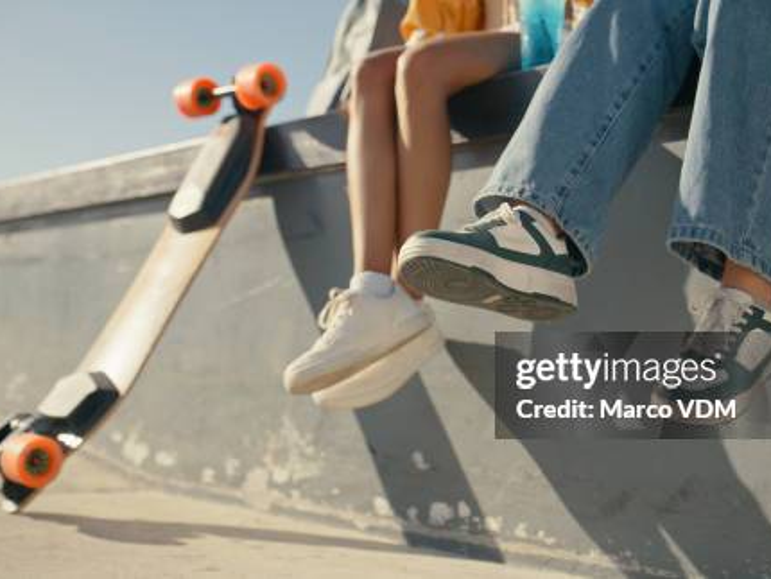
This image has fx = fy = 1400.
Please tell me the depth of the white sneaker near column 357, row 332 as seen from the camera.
Roughly 2087 millimetres from the viewpoint.
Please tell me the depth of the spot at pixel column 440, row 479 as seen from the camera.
Roughly 2417 millimetres from the viewpoint.
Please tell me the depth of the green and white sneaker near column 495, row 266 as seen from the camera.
Roughly 1802 millimetres from the viewpoint.
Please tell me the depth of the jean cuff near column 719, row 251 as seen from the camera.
Roughly 1836 millimetres from the viewpoint.
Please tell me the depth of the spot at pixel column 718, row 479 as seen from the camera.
Roughly 2057 millimetres from the viewpoint.
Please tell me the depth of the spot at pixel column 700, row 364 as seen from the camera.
Roughly 1816 millimetres from the viewpoint.
